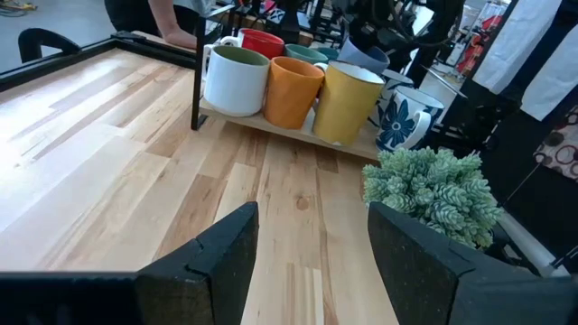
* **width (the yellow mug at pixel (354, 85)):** 3.5 inches
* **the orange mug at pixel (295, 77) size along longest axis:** 4.8 inches
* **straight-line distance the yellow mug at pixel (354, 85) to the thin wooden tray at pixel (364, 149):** 4.9 inches
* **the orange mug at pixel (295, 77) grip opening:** 3.0 inches
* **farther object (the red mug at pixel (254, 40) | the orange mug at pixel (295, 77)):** the red mug
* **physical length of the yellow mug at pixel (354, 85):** 5.3 inches
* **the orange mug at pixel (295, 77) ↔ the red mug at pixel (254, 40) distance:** 6.4 inches
